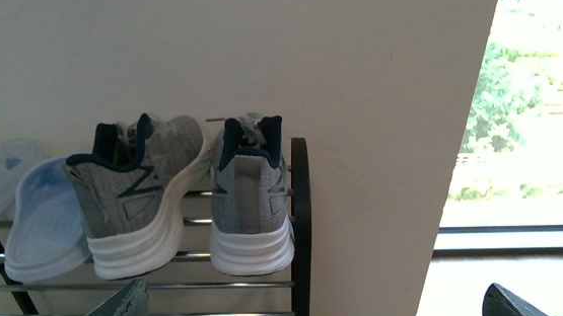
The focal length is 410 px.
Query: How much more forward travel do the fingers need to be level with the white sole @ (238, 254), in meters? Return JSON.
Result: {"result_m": 0.219}
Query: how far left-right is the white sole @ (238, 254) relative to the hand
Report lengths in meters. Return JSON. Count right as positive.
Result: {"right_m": -0.049}
